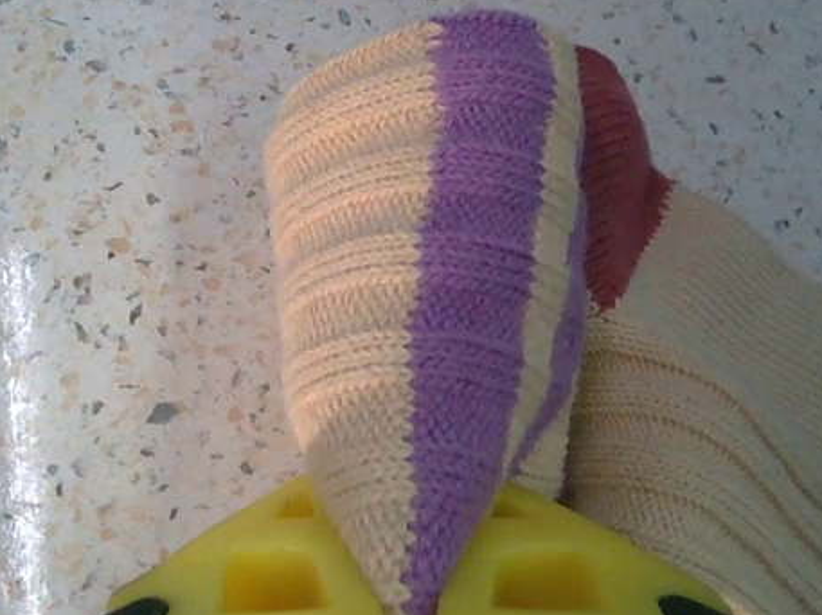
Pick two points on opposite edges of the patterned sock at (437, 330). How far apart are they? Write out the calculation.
Physical size ≈ 6.3 cm
Edge pixels: (417, 26), (453, 564)
Size in the image = sqrt((453 - 417)^2 + (564 - 26)^2) = 539 px
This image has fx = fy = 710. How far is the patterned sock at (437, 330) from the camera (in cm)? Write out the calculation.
Depth = focal length * physical size / size in the image = 710 * 6.3 / 539 = 8.3 cm
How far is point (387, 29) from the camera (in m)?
0.153
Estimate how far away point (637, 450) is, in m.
0.110
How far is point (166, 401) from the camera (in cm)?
12.1
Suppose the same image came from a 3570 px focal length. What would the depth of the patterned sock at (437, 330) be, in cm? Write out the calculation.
Depth = focal length * physical size / size in the image = 3570 * 6.3 / 539 = 41.7 cm
